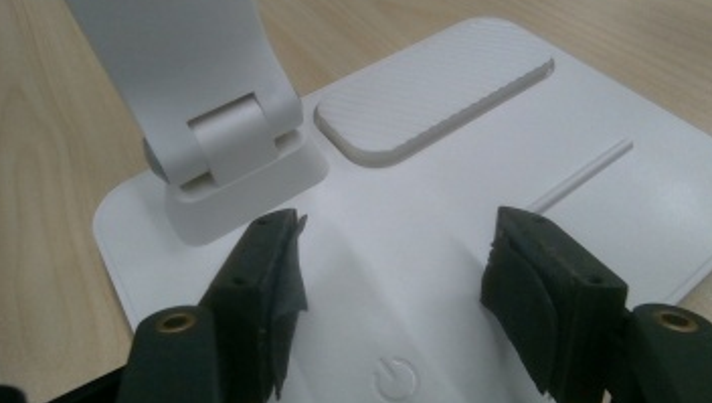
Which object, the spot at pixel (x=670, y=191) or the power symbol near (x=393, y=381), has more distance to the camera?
the spot at pixel (x=670, y=191)
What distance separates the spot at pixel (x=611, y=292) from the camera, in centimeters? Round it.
about 7cm
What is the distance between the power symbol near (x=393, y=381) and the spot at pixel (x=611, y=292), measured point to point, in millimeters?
about 49mm
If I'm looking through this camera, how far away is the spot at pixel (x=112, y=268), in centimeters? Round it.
about 12cm
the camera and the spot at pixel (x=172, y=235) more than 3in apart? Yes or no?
yes
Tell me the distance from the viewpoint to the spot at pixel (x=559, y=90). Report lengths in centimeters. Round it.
about 15cm
